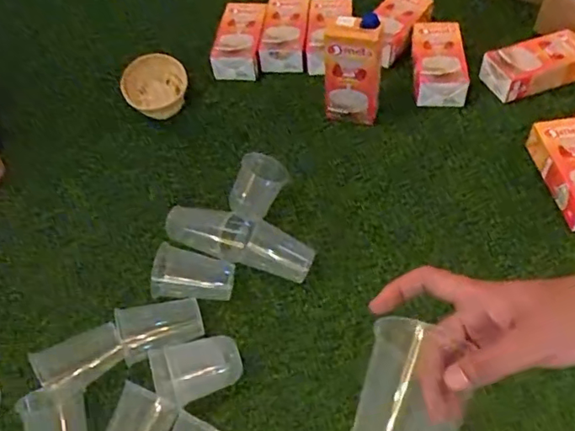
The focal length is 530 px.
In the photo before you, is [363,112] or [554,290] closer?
[554,290]

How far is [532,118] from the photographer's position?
3.447 feet

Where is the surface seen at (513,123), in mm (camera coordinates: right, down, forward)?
(445, -181, 1048)

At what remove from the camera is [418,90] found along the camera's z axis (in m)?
1.01

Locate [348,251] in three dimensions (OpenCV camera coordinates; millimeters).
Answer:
(100, 58, 868)

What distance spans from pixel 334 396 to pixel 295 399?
5.5 cm

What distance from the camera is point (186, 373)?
0.71 metres

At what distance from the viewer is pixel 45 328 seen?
0.82m

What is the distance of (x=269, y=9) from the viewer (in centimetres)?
115.5

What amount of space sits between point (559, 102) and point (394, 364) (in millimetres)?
843

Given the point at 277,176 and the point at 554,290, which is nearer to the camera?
the point at 554,290

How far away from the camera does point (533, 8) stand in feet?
3.95

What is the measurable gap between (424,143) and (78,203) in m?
0.66

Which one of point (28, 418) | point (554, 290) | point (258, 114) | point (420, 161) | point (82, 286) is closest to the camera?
point (554, 290)

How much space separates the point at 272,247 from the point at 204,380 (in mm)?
236

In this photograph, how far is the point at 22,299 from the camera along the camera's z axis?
0.82 metres

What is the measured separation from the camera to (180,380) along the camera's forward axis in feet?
2.33

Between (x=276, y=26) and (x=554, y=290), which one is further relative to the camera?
(x=276, y=26)

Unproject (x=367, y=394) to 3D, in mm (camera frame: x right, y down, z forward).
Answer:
(60, 135, 403)

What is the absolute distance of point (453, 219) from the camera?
2.918 ft

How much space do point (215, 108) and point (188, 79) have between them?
3.48 inches

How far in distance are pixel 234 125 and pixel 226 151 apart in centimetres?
5.9

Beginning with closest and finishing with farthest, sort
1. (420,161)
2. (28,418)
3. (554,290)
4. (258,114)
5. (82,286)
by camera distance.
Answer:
1. (554,290)
2. (28,418)
3. (82,286)
4. (420,161)
5. (258,114)
